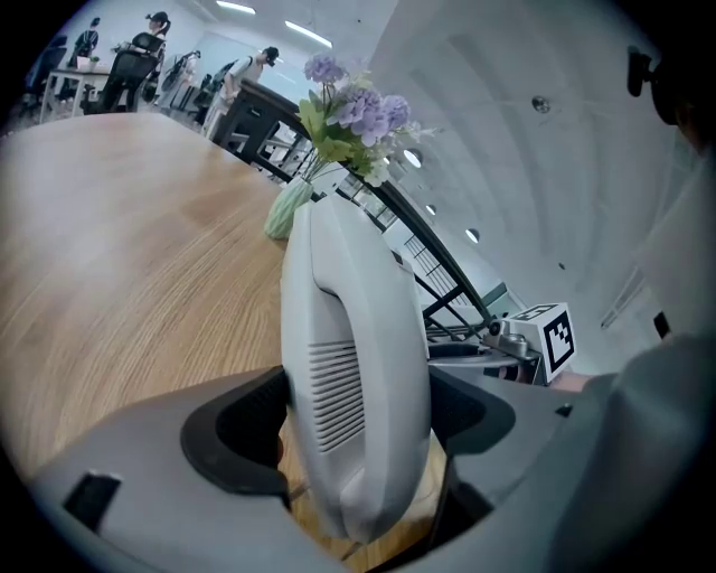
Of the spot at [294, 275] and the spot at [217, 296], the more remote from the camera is the spot at [217, 296].
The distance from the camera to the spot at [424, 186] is 490.4 centimeters.
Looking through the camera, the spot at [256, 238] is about 27.3 centimeters away.
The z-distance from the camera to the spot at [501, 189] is 296.5 centimeters.
